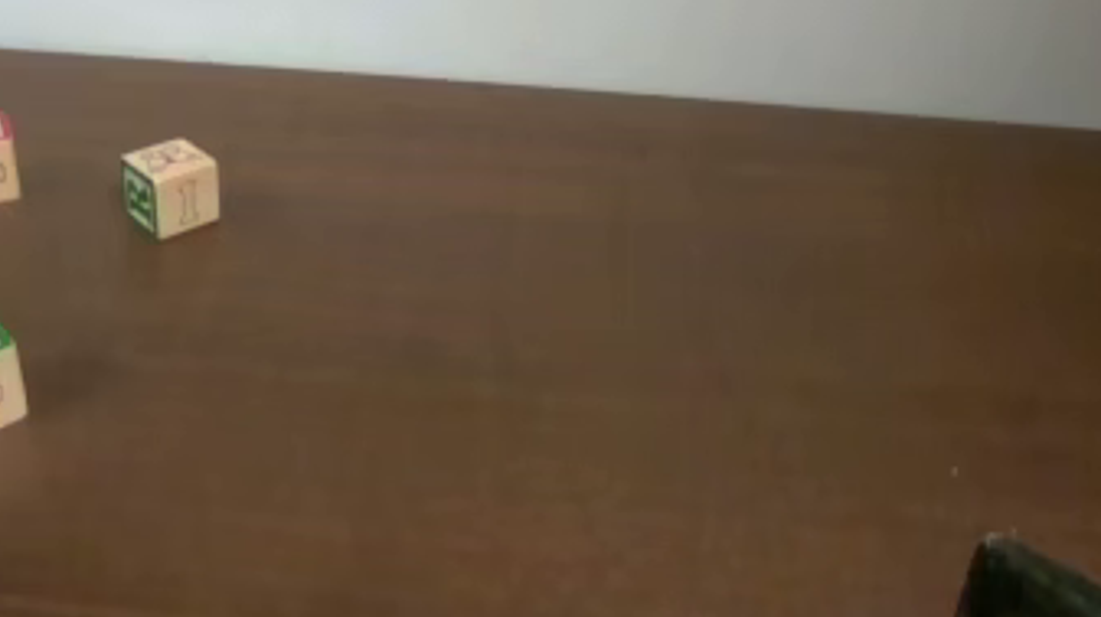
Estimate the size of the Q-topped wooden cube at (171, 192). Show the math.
True span ~ 4.1 cm
Edge pixels: (171, 142), (171, 236)
Apparent span = 236 - 142 = 94 px
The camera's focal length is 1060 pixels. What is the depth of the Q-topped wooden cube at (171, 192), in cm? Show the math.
Distance = focal length * true span / apparent span = 1060 * 4.1 / 94 = 46.2 cm
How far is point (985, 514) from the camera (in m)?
0.342
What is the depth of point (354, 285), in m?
0.436
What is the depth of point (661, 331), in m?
0.420
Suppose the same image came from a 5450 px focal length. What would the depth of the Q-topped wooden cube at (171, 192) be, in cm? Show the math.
Distance = focal length * true span / apparent span = 5450 * 4.1 / 94 = 237.7 cm
